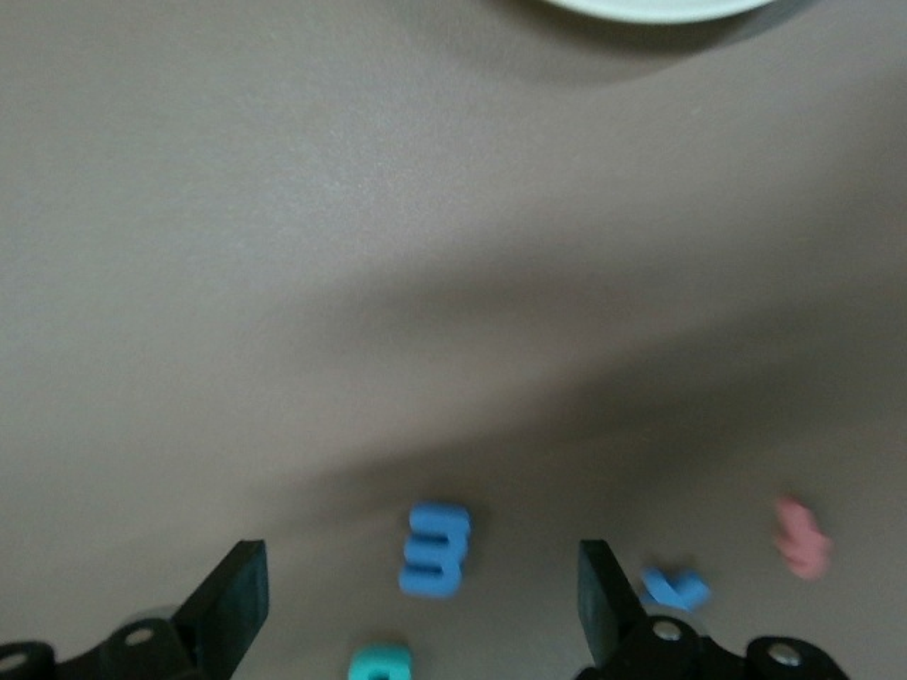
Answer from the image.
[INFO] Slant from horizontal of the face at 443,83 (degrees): 0°
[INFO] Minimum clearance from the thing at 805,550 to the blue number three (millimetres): 130 mm
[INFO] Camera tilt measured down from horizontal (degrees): 79°
